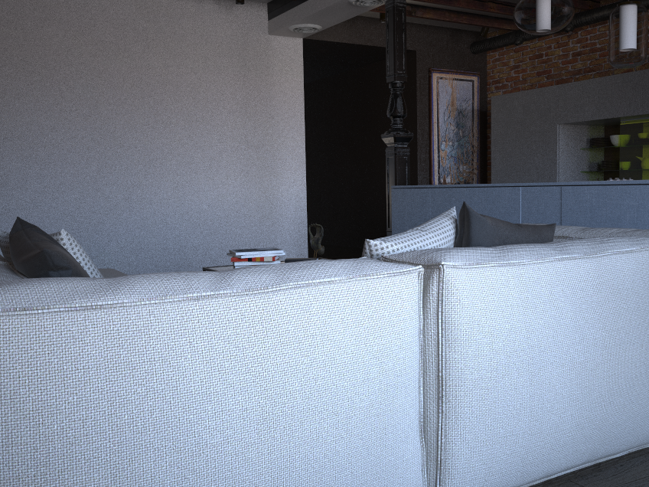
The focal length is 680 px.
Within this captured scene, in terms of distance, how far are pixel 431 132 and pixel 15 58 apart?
177 inches

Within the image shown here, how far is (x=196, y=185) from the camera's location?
6.71 meters

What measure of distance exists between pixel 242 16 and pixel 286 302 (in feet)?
19.6

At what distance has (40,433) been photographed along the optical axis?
119 cm

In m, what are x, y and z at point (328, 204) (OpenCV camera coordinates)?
(0.06, -0.56, 9.93)

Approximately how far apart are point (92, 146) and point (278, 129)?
74.5 inches

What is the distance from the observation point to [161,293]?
134cm

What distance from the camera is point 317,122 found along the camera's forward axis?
33.0 ft

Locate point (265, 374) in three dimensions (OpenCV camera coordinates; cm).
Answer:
(-12, 27, 139)

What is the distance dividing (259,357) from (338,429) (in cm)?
25

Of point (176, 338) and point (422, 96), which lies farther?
point (422, 96)

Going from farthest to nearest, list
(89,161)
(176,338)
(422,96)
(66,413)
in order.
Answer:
(422,96)
(89,161)
(176,338)
(66,413)

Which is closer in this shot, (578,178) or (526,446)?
(526,446)

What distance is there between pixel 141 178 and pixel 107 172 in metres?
0.31

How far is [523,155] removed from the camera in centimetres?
711

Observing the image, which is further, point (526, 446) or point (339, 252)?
point (339, 252)

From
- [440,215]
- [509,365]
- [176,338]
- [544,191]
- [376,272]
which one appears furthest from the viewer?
[544,191]

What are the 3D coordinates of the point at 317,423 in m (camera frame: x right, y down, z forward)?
(-0.01, 0.38, 1.44)

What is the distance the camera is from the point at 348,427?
1.49m

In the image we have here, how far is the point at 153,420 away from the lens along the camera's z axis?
127cm

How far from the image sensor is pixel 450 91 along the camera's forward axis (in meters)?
8.16

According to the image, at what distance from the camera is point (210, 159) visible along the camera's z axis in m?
6.77

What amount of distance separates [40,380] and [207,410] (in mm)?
310
